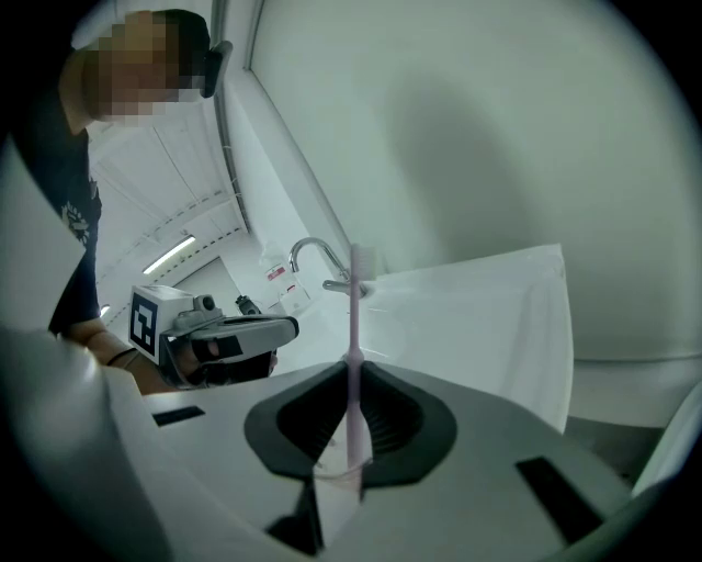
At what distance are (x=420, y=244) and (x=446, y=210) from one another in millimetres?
143

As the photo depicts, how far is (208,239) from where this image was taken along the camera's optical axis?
3332mm

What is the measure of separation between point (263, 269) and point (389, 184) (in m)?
1.588

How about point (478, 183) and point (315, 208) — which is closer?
point (478, 183)

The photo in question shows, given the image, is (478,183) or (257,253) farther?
(257,253)

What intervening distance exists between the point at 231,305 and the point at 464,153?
202.59 inches

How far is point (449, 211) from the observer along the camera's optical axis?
0.367m

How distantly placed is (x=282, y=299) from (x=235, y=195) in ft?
6.990

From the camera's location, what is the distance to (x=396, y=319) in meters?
0.353

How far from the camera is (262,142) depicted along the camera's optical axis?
2.157ft

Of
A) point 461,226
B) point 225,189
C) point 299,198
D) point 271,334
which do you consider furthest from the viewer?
point 225,189

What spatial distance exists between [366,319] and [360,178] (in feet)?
1.586

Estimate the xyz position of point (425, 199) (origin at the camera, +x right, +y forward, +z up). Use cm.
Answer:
(19.6, 40.2, 21.9)

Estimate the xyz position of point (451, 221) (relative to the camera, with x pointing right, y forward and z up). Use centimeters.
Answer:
(25.3, 37.6, 15.1)

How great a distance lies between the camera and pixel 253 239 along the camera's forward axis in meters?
4.041

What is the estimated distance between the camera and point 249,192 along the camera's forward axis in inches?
62.33

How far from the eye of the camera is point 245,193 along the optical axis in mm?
1896

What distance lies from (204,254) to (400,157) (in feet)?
17.121

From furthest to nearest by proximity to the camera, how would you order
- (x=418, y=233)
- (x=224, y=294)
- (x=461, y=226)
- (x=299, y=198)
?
(x=224, y=294)
(x=299, y=198)
(x=418, y=233)
(x=461, y=226)

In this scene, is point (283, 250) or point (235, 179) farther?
point (235, 179)

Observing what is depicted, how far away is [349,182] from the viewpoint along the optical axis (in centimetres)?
59.4

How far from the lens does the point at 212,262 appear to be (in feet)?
12.177

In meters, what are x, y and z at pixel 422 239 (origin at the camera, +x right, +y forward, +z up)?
(0.216, 0.480, 0.124)
